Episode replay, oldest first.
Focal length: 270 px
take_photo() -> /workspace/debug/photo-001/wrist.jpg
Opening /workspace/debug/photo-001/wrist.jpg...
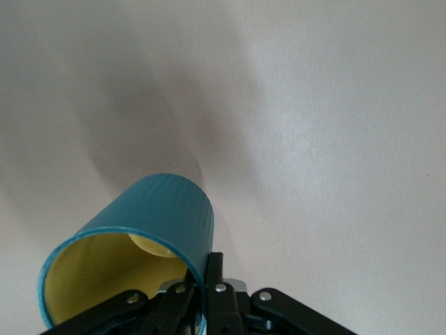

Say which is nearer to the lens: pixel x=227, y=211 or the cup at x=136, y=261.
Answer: It's the cup at x=136, y=261.
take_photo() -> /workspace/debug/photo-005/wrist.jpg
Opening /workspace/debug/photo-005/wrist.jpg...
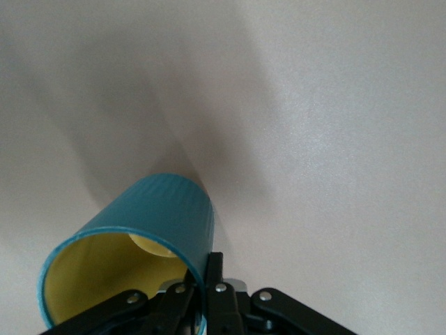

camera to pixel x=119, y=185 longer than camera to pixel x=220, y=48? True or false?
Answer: true
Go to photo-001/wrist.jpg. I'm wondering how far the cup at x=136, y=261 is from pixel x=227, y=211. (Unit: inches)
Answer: 3.7 in
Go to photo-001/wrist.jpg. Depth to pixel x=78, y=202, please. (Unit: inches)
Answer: About 10.4 in.
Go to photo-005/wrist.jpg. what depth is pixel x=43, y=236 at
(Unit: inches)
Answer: Looks like 9.3 in.
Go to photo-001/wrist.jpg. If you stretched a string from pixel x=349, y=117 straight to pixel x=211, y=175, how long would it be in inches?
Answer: Best guess: 5.1 in.
